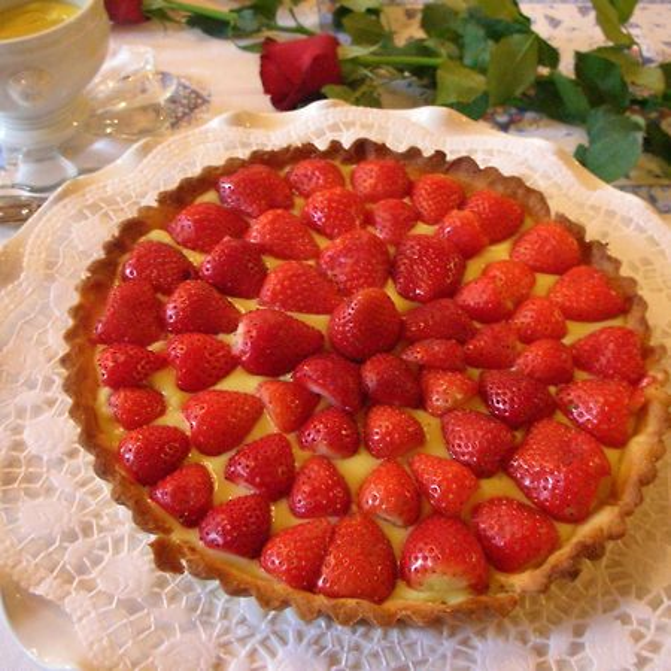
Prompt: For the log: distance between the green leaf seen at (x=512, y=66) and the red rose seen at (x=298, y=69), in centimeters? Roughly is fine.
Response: 12 centimetres.

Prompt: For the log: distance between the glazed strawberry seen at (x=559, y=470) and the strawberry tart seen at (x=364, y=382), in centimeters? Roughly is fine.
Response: 9 centimetres.

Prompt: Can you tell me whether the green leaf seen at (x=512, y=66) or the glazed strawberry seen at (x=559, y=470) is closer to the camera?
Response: The glazed strawberry.

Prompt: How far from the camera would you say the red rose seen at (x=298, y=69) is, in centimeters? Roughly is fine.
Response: 75 centimetres.

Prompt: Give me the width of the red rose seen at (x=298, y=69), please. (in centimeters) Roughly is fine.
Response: 5 centimetres.

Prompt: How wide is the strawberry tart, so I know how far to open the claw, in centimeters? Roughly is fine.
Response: 26 centimetres.

